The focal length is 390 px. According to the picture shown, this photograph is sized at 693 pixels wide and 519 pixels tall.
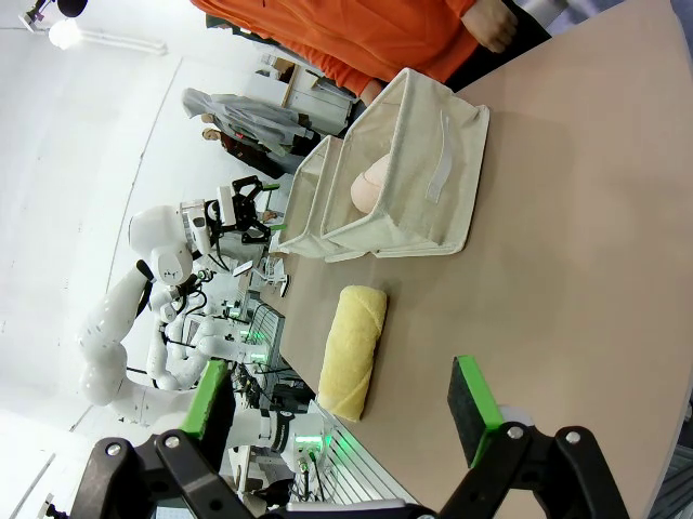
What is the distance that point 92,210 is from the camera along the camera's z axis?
406.5 centimetres

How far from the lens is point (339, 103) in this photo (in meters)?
4.285

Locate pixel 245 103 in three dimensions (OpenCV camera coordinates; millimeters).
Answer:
(-698, -1116, 2468)

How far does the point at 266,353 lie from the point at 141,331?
9.269ft

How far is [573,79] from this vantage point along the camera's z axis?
1.150ft

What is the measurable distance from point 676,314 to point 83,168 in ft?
17.528

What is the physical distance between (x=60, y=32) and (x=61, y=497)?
4105 millimetres

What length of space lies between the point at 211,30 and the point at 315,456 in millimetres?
4936

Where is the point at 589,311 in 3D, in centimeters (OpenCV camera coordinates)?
(20.7, 3.9, 29.2)

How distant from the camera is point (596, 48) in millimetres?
320

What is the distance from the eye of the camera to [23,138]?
3.687 m

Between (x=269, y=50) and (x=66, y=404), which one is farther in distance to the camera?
(x=66, y=404)

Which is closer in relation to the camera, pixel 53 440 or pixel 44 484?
pixel 44 484

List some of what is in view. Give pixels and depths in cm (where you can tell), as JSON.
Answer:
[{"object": "pale yellow towel", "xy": [352, 350], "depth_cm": 60.6}, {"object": "pale pink towel", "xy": [370, 184]}]

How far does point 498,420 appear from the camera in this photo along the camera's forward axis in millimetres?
107

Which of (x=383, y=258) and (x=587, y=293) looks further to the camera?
(x=383, y=258)

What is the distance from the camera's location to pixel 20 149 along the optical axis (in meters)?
3.673

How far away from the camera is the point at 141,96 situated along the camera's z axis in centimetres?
432.3
